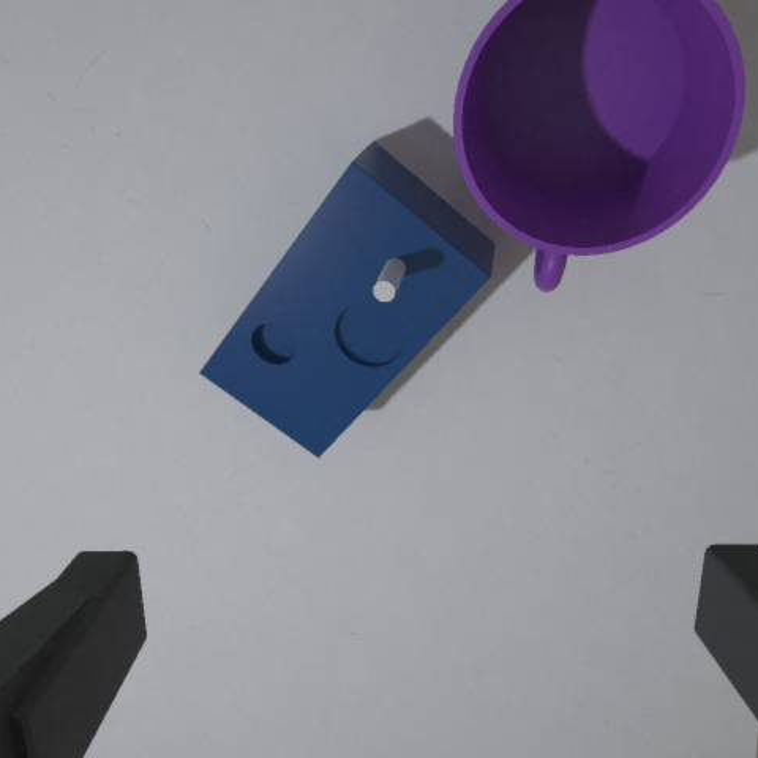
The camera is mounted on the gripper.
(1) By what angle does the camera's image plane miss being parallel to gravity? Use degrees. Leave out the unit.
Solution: 58
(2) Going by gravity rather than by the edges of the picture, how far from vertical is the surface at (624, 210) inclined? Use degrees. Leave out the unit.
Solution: 1
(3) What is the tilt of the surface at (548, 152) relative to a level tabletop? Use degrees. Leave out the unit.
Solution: 0
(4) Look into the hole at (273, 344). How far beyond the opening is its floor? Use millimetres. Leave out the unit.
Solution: 7
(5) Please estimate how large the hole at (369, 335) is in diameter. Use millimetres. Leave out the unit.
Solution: 35
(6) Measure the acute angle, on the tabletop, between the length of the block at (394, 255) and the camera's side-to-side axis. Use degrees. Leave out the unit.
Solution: 53
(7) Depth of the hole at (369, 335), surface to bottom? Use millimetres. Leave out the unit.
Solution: 4
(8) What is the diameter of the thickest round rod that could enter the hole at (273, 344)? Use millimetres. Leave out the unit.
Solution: 24
